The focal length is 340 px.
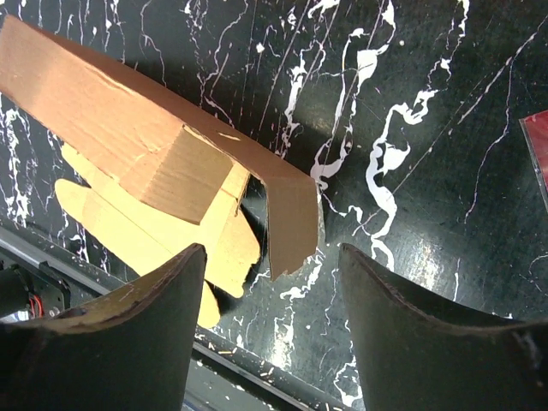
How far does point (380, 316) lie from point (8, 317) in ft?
2.080

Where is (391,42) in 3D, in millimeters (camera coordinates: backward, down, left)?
(-201, -101, -69)

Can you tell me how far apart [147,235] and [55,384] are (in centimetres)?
30.0

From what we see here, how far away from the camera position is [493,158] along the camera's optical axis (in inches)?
7.43

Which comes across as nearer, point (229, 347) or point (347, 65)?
point (347, 65)

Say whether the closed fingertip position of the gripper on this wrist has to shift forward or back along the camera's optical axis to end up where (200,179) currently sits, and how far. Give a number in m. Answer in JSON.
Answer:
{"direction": "forward", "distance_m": 0.044}

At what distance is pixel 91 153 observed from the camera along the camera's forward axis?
0.645 ft

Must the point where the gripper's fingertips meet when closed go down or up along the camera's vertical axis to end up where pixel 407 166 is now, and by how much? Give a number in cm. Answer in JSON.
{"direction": "up", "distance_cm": 4.6}

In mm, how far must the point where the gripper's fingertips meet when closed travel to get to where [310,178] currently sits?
97

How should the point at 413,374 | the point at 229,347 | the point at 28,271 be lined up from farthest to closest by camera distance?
the point at 28,271
the point at 229,347
the point at 413,374

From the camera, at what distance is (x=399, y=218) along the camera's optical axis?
0.723 ft

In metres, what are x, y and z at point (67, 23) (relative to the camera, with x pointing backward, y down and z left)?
(-0.336, -0.188, 0.213)

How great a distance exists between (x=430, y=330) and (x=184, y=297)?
0.263ft

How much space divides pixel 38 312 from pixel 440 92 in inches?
22.07

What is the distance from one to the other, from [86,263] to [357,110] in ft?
1.224

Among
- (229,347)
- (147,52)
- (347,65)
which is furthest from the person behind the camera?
(229,347)

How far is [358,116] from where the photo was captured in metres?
0.220

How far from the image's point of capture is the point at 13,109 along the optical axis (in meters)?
0.414

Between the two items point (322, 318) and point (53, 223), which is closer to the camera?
point (322, 318)

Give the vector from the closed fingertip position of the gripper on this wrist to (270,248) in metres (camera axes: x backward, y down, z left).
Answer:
(-0.021, 0.001, 0.002)

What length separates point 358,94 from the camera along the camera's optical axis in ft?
0.712

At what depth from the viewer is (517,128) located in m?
0.181

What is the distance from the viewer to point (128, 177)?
0.185 meters

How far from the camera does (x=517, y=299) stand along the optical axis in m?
0.197

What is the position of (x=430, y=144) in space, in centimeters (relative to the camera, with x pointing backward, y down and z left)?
(-20.3, -3.9, -9.3)

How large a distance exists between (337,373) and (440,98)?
216 mm

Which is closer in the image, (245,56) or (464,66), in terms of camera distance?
(464,66)
